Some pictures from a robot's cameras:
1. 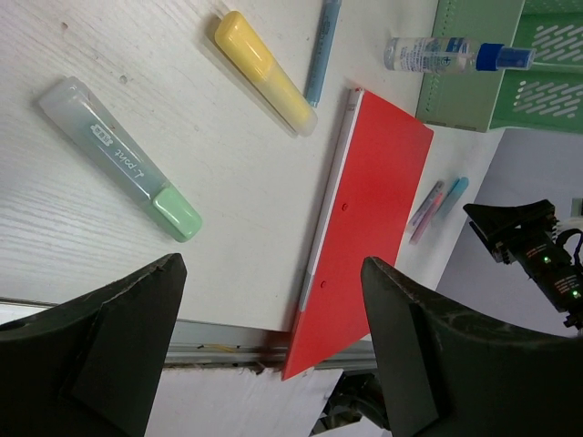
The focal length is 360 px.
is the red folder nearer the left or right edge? Right.
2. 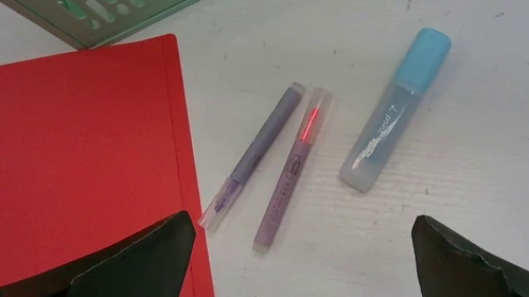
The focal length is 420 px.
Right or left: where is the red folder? Left.
